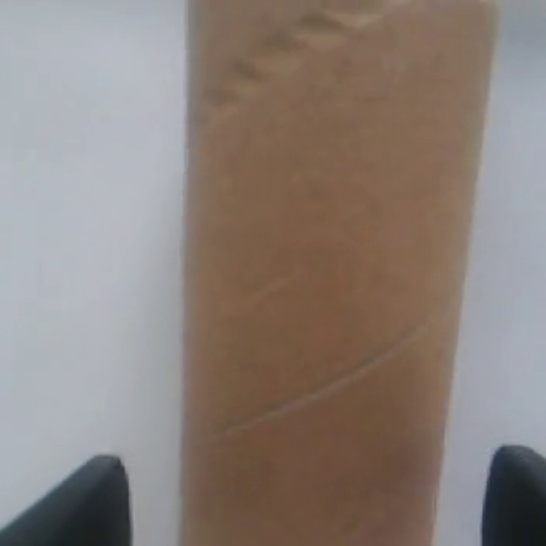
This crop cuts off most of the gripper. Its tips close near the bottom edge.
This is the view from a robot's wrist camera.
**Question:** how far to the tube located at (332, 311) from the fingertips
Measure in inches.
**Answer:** 1.5

